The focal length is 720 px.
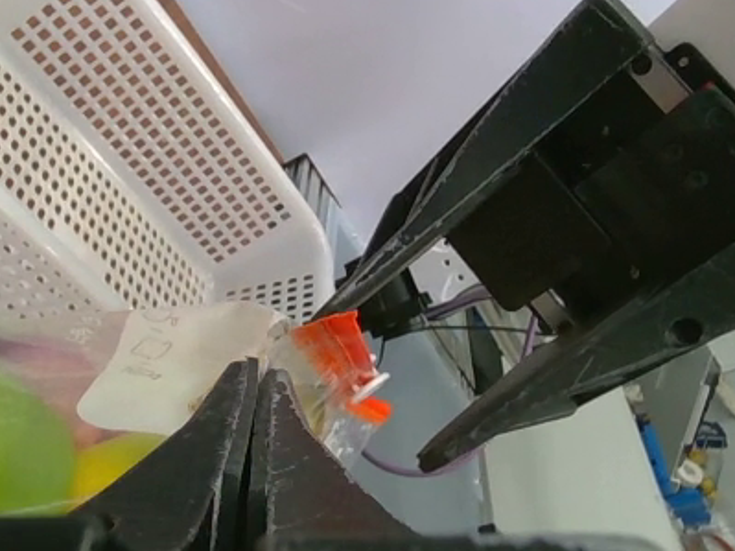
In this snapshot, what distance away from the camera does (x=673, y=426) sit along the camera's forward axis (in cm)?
98.0

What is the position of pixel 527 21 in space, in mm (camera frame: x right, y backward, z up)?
(191, -873, 305)

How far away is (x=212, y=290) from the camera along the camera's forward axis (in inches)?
24.49

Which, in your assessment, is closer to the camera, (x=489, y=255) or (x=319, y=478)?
(x=319, y=478)

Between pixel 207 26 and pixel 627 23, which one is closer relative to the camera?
pixel 627 23

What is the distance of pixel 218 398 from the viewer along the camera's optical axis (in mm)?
122

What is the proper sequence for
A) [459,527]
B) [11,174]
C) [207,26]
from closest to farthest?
[11,174]
[207,26]
[459,527]

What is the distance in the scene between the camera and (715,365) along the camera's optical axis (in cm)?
90.2

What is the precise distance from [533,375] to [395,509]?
0.639 metres

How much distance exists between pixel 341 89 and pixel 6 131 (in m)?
0.542

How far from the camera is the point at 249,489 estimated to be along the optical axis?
0.288 ft

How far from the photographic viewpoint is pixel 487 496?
1.141 meters

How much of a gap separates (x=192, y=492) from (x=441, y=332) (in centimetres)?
119.5

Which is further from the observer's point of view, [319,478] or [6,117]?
[6,117]

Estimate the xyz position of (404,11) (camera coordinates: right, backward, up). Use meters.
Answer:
(0.044, -0.869, 0.319)

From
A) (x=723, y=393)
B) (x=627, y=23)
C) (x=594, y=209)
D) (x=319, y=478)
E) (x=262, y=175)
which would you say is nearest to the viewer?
(x=319, y=478)

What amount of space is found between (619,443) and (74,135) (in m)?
2.627

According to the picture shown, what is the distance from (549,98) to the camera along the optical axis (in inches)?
8.21

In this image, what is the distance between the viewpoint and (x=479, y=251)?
256 millimetres

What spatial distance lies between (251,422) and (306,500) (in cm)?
3.1

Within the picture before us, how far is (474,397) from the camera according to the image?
1.295 m

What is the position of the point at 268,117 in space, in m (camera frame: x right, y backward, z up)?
(-0.135, -0.956, 0.213)

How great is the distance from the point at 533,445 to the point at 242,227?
252.0cm
